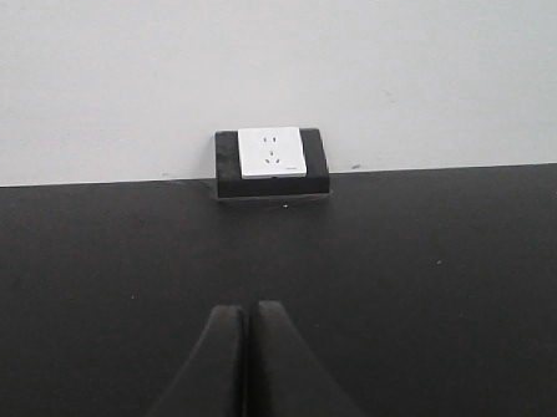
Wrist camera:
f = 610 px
What's the distance to the socket at <272, 159> from the camera position?
The socket at <272, 159> sits about 80.0 centimetres away.
Which is at a greater distance from the camera, the point at <242, 174> or the point at <31, 412>?
Probably the point at <242, 174>.
What depth would a depth sensor at the camera report for the point at <67, 117>?
Its depth is about 81.6 centimetres.
Which one is farther, camera-wise: the point at <357, 244> or the point at <242, 306>?
The point at <357, 244> is deeper.
Where along the depth axis is the point at <340, 115>, counting from the camera?
Close to 86.2 centimetres.
is the point at <228, 354> further away than 18 centimetres from cam
no
